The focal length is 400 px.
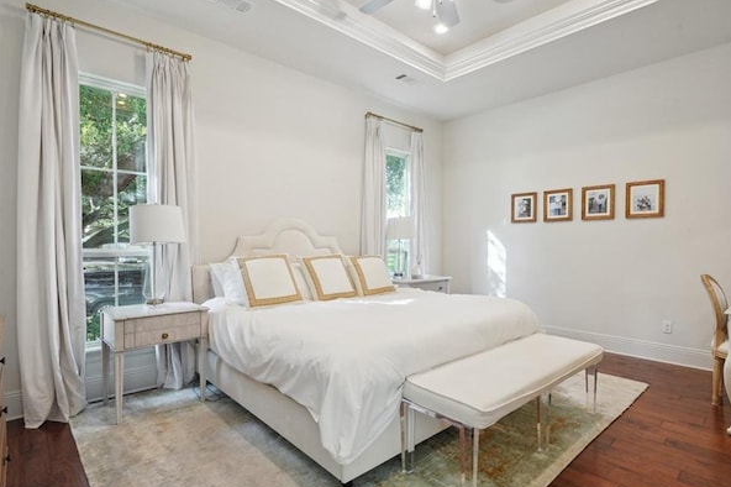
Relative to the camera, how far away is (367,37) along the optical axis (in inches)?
148

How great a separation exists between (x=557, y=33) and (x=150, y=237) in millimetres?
3765

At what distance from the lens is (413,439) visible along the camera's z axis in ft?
7.02

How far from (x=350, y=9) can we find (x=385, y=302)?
255 cm

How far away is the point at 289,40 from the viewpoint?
3.71 meters

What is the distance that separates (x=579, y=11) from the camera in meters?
3.37

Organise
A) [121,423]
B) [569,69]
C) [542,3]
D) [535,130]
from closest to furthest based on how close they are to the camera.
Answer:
[121,423] → [542,3] → [569,69] → [535,130]

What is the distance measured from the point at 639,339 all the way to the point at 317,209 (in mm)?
3720

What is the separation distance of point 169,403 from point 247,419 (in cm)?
72

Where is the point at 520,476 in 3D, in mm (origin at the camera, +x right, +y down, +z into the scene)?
(814, 1221, 2073)

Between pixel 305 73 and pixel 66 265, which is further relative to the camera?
pixel 305 73

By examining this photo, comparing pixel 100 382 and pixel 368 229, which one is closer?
pixel 100 382

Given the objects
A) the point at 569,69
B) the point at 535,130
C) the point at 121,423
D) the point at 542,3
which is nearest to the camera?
the point at 121,423

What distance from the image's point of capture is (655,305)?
409 cm

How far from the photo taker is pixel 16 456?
2311 mm

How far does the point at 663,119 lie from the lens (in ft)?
13.2

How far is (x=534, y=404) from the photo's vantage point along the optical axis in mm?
2976

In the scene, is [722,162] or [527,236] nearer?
[722,162]

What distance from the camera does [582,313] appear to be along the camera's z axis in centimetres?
462

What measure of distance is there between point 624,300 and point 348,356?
371cm

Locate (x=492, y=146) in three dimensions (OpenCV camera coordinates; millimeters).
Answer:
(1740, -1327, 5516)

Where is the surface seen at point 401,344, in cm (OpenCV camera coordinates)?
(20, 54, 215)

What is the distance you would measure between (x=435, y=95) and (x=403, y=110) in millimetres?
598
